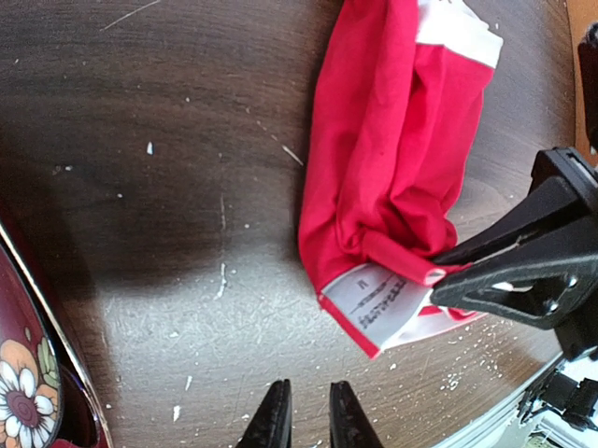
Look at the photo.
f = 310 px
From the camera, how far is the white label seen at (374, 302), in cm? Leave out the unit.
12.4
From the camera, how far is the red underwear seen at (392, 159), in cm? Leave out the unit.
12.6
From the camera, how far is the surface at (530, 365), in cm? Leave out the unit.
35.9
From the camera, how far is the surface at (562, 202), in cm? Leave out the unit.
10.5
From the camera, how far is the surface at (43, 201), in cm? Leave out the unit.
9.3
From the camera, how far is the surface at (459, 338), in cm? Leave out the unit.
23.1
Seen from the camera, which is farther off, the surface at (370, 158) or the surface at (430, 163)?
surface at (430, 163)
Estimate how far from the lens the surface at (169, 322) is. In cm, please. Leave out the unit.
12.7
